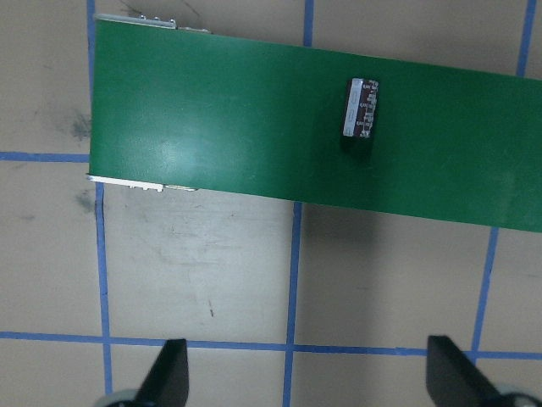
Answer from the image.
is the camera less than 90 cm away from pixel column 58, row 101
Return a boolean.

true

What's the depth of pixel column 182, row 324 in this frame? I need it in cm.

51.0 cm

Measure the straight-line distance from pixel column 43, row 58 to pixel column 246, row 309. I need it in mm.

385 mm

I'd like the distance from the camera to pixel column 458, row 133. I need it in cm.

39.1 cm

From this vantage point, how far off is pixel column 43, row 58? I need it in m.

0.448 m

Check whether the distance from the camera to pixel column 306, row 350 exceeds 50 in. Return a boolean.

false

